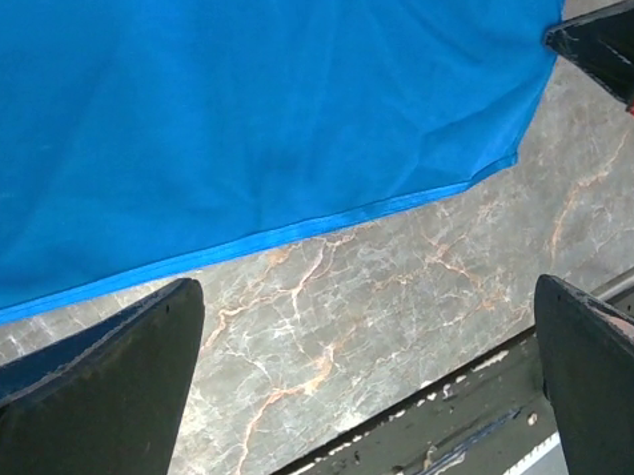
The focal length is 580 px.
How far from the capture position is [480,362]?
0.478m

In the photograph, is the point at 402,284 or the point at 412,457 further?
the point at 412,457

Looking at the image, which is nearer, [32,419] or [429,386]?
[32,419]

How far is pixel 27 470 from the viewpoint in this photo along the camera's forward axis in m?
0.078

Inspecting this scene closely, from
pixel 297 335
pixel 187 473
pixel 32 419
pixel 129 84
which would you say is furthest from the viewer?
pixel 297 335

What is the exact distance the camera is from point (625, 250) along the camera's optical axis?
598mm

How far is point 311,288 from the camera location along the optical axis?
1.203 feet

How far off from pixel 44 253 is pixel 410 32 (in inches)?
10.12

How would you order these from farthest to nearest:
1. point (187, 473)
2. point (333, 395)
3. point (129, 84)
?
1. point (333, 395)
2. point (187, 473)
3. point (129, 84)

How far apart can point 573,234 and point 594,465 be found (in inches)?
18.69

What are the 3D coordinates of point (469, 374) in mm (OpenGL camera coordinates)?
(126, -112, -467)

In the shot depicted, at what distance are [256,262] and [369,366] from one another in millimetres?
121

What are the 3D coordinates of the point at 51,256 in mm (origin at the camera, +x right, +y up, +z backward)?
(-121, -8, -277)

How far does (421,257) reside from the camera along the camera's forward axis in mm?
419

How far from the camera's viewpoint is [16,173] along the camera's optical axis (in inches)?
10.44

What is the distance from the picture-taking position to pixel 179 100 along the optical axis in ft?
0.988

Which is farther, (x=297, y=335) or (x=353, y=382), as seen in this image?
(x=353, y=382)

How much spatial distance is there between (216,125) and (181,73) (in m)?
0.032

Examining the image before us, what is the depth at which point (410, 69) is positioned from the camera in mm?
381

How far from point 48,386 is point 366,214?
0.306 metres

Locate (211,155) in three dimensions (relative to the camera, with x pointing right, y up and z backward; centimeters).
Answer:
(-5.6, 4.5, -31.4)

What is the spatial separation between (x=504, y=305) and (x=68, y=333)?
13.40 inches

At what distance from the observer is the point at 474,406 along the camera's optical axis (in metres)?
0.476
